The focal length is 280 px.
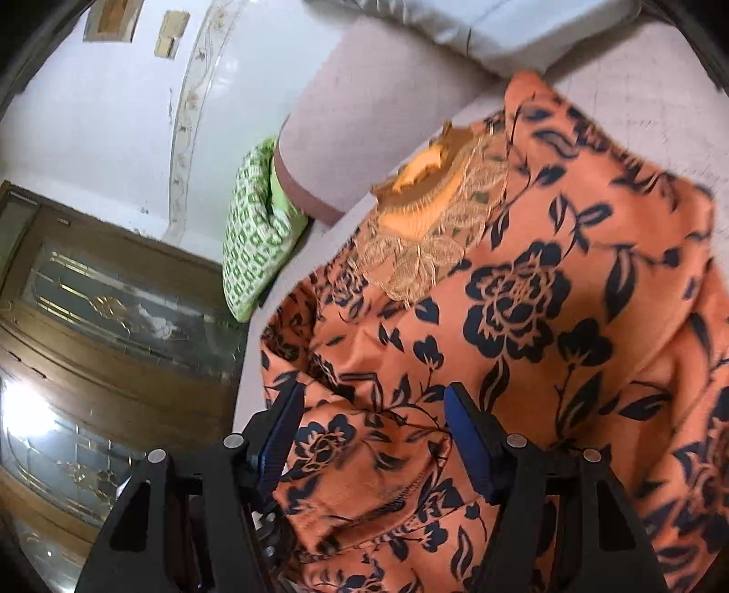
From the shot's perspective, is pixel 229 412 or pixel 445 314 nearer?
pixel 445 314

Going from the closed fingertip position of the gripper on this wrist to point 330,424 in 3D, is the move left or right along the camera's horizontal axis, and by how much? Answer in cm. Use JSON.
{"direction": "left", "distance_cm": 2.8}

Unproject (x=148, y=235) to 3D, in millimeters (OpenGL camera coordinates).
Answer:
(-1103, 370, -1046)

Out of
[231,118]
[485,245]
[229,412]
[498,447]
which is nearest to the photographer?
[498,447]

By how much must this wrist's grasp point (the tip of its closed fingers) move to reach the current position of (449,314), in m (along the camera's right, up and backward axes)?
(0.051, 0.034, -0.046)

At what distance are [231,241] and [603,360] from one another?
816 millimetres

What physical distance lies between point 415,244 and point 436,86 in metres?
0.258

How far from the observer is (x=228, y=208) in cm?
100.1

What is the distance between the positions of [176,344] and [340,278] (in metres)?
1.134

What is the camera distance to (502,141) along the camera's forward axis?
0.201m

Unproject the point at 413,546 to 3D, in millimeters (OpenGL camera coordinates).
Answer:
(31, -165, -143)

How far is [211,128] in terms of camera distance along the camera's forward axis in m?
0.657

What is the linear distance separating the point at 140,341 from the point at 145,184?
70.3cm

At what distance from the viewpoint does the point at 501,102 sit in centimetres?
23.2

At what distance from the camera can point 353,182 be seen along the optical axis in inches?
19.36

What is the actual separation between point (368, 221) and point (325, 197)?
0.762 ft

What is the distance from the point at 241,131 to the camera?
0.681 m

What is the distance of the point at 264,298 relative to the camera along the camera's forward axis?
0.808 metres

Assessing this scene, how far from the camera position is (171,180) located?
853 millimetres

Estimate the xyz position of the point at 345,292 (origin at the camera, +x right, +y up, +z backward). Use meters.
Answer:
(-0.028, 0.020, -0.333)

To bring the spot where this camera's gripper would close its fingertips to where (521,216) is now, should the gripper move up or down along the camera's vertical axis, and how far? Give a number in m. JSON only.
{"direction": "up", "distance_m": 0.096}

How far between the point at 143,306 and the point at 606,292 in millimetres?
1463

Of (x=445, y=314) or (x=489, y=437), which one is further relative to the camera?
(x=445, y=314)

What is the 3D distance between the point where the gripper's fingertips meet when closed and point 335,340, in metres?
0.179

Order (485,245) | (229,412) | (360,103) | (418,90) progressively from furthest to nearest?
(229,412)
(360,103)
(418,90)
(485,245)

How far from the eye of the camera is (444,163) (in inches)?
10.37

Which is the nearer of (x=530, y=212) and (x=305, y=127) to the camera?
(x=530, y=212)
